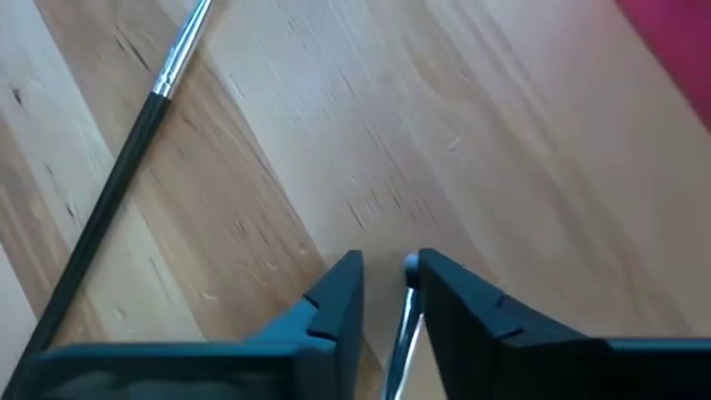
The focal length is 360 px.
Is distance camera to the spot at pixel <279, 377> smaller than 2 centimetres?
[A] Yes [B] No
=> [B]
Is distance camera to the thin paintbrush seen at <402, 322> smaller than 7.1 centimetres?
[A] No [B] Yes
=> [A]
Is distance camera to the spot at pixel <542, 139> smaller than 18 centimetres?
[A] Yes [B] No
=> [A]
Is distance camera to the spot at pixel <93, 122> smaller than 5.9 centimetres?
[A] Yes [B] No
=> [B]
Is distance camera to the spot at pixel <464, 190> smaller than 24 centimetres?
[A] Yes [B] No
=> [A]
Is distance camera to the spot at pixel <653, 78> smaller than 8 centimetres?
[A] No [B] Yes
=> [A]
